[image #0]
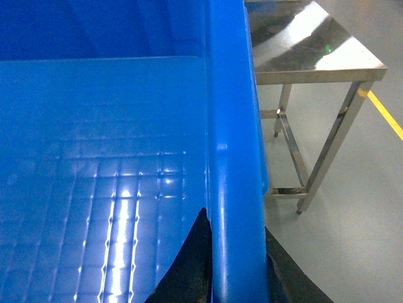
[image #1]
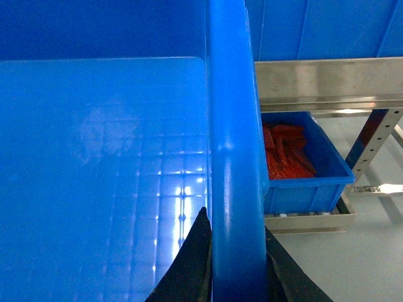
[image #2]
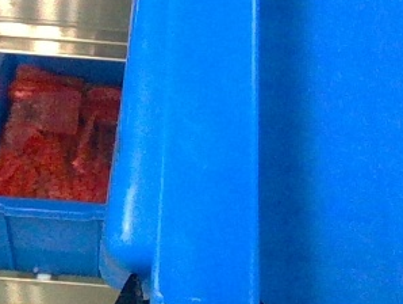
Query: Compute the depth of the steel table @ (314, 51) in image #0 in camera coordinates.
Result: About 74.6 cm.
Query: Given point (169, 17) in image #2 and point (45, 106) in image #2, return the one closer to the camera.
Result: Point (169, 17) in image #2, it seems.
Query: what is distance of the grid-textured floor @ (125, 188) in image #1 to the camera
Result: That's 23.9 cm.
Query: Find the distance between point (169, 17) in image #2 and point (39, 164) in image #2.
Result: Somewhere around 84.6 cm.
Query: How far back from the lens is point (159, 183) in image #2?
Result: Its depth is about 7.8 cm.
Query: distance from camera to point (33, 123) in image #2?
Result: 94.3 cm.
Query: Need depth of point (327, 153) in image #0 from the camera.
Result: 92.7 cm from the camera.
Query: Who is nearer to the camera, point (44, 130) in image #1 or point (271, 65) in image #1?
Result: Point (44, 130) in image #1 is the nearer one.
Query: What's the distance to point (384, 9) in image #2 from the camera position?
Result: Roughly 29.7 cm from the viewpoint.
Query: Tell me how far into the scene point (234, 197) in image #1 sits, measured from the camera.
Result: Its depth is about 7.8 cm.
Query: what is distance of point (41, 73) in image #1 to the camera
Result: I'd say 29.0 cm.
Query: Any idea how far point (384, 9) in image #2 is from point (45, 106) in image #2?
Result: Estimated: 76.8 cm.
